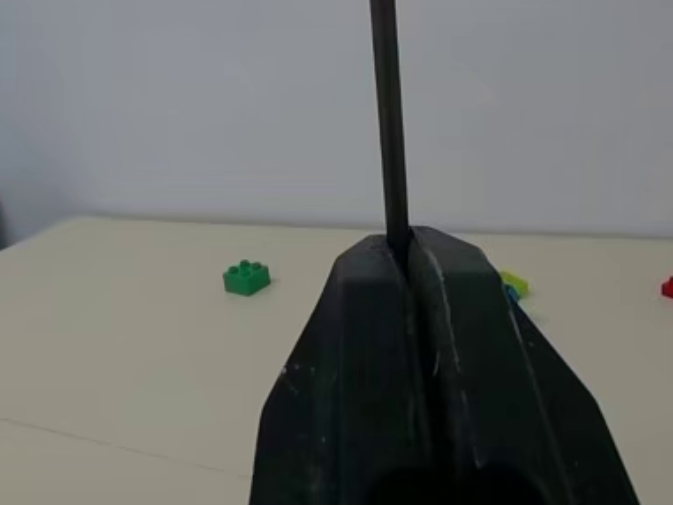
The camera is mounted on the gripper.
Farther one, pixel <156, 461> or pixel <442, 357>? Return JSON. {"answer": "pixel <156, 461>"}
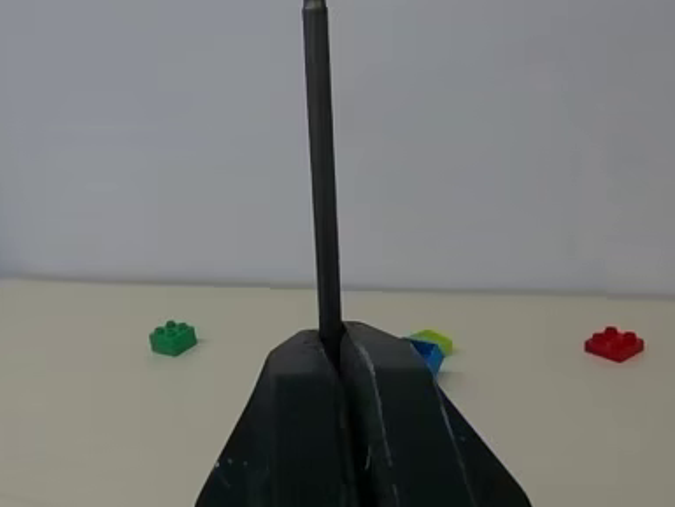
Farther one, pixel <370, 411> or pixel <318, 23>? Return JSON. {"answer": "pixel <318, 23>"}
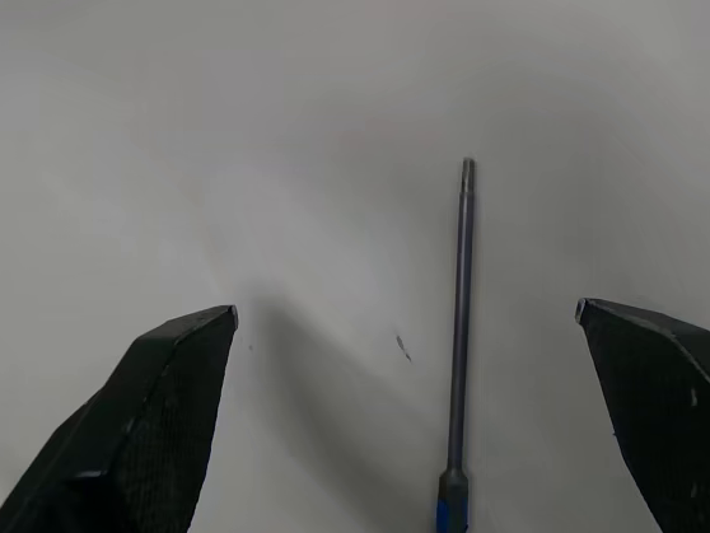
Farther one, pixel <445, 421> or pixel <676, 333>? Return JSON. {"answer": "pixel <445, 421>"}
